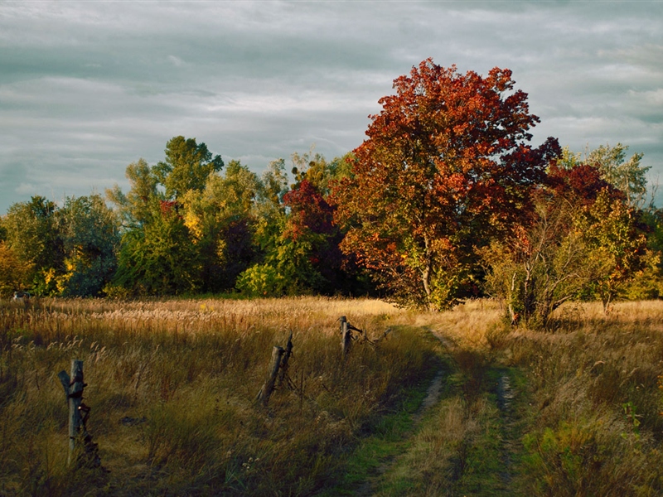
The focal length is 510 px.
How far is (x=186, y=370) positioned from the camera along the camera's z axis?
883 centimetres

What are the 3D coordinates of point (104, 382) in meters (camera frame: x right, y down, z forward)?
(-3.38, 1.99, 7.66)

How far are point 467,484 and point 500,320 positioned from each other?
40.1 ft

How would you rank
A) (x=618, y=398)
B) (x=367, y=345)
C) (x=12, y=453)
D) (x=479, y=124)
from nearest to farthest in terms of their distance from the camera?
(x=12, y=453)
(x=618, y=398)
(x=367, y=345)
(x=479, y=124)

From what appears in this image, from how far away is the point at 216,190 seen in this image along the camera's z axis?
55.2 m

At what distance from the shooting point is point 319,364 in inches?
393

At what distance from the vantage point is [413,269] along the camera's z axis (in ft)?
78.2

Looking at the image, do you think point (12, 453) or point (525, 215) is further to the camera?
point (525, 215)

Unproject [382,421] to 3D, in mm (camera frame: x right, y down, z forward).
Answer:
(828, 2802, 8229)

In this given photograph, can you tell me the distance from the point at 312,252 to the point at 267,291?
4664mm

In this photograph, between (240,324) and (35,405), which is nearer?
(35,405)

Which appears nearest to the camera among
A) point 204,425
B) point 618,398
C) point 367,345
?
point 204,425

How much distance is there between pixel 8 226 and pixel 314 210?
2188 centimetres

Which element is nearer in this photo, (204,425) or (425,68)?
(204,425)

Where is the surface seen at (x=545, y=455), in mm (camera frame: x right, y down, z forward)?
(2741, 2645, 6430)

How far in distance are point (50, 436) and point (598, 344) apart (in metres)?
12.5

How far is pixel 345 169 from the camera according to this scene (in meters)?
55.3

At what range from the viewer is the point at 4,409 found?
6.40 meters

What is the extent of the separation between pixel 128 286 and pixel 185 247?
4.40m

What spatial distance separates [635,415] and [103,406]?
725 cm

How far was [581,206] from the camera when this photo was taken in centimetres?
2751

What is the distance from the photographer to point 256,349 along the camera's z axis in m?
10.9

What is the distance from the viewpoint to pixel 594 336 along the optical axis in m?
14.1
